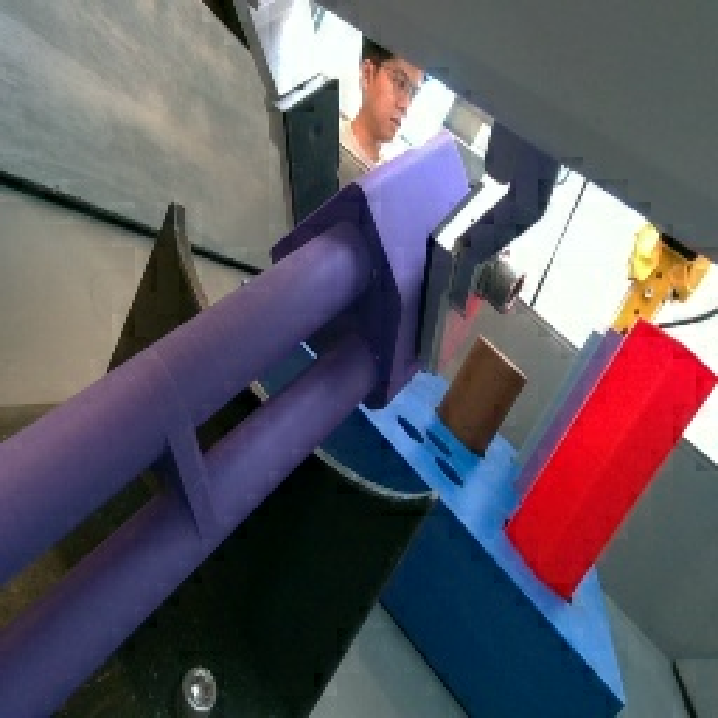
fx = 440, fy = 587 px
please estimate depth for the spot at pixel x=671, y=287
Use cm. 50.8
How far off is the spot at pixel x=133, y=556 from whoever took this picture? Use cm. 9.2
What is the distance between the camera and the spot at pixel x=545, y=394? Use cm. 50.3
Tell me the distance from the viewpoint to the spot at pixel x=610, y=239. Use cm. 187.6
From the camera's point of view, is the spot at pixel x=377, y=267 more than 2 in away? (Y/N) Y
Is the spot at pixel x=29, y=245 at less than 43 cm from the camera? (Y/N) Y
